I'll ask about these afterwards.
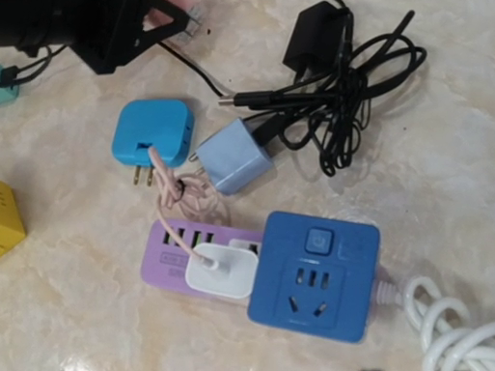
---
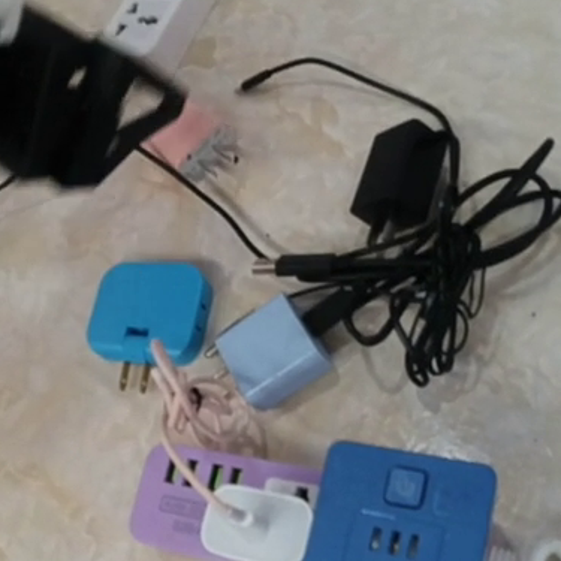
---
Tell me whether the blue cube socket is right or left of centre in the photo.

right

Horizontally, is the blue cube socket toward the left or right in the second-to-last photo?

left

